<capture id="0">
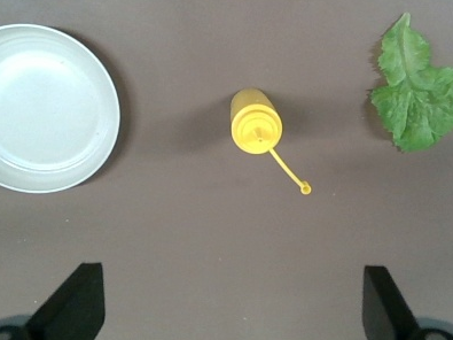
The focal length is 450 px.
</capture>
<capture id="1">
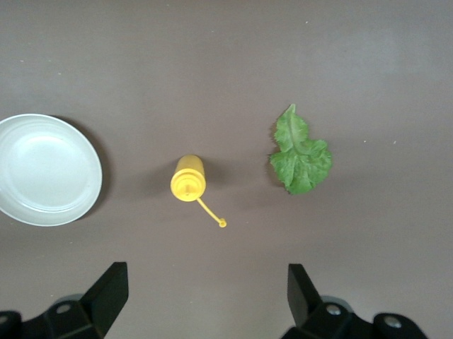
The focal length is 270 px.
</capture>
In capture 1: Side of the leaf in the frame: right.
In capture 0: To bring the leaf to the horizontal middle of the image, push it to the left.
